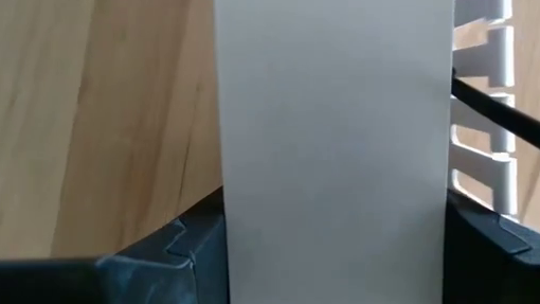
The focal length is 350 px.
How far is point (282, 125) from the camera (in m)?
0.077
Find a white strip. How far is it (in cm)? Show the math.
Position in the image: (334, 6)
Opposite edges: (221, 130), (448, 130)
Apparent span = 448 − 221 = 227 px
Actual span ≈ 5.1 cm
Depth = focal length × actual span ÷ apparent span = 350 × 5.1 ÷ 227 = 7.9 cm
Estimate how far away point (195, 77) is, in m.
0.143
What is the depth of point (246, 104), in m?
0.077
